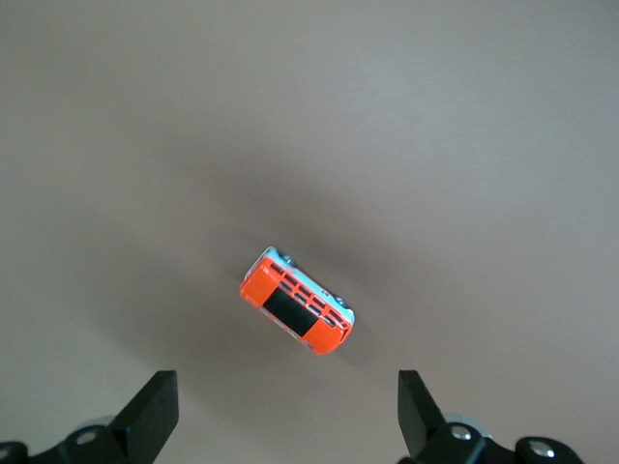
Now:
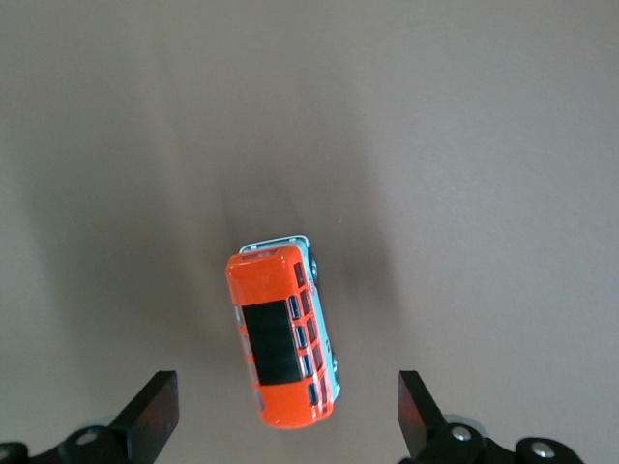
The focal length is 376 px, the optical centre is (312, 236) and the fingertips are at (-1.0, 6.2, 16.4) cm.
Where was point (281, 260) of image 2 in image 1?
[262, 268]
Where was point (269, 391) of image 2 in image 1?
[308, 336]
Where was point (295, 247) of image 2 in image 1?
[265, 257]
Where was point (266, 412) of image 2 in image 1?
[315, 348]
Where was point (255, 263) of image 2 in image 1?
[252, 278]
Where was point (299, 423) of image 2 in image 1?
[335, 342]
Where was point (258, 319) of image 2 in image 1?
[274, 303]
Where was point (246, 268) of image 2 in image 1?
[250, 284]
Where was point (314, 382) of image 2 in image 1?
[325, 314]
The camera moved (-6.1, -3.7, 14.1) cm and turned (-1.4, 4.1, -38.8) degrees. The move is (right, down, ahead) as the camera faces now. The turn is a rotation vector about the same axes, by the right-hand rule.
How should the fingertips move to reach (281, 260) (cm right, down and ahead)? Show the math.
Match in image 1: (262, 268)
Lens distortion: small
Without the rotation = (262, 268) rotated by (1.4, -4.1, 38.8) degrees = (230, 212)
Parallax in x = 230 − 281 = -51 px
Pixels from centre = 230 − 312 = -82 px
Depth = (focal length × move right − pixels from centre × move ahead) ÷ parallax = (376 × (-6.1) − (-82) × 14.1) ÷ (-51) = (-2293.6 − (-1156.2)) ÷ (-51) = -1137.4 ÷ (-51) = 22.3 cm
Right of the camera = (x − centre x) × depth ÷ focal length = (281 − 312) × 22.3 ÷ 376 = -1.8 cm
Down from the camera = (y − centre y) × depth ÷ focal length = (260 − 236) × 22.3 ÷ 376 = 1.4 cm
Offset = (right, down, depth) − fingertips = (-1.8, 1.4, 22.3) − (-1.0, 6.2, 16.4) = (-0.8, -4.8, 5.9) cm
Between the fingers? no
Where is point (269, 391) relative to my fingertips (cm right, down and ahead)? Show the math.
Match in image 1: (308, 336)
Lens distortion: small
Without the rotation = (308, 336) rotated by (1.4, -4.1, 38.8) degrees = (224, 294)
Parallax in y = 294 − 391 = -97 px
Pixels from centre = 294 − 236 = 58 px
Depth = (focal length × move down − pixels from centre × move ahead) ÷ parallax = (376 × (-3.7) − 58 × 14.1) ÷ (-97) = (-1391.2 − 817.8) ÷ (-97) = -2209 ÷ (-97) = 22.8 cm
Right of the camera = (x − centre x) × depth ÷ focal length = (269 − 312) × 22.8 ÷ 376 = -2.6 cm
Down from the camera = (y − centre y) × depth ÷ focal length = (391 − 236) × 22.8 ÷ 376 = 9.4 cm
Offset = (right, down, depth) − fingertips = (-2.6, 9.4, 22.8) − (-1.0, 6.2, 16.4) = (-1.6, 3.2, 6.4) cm
Between the fingers? no
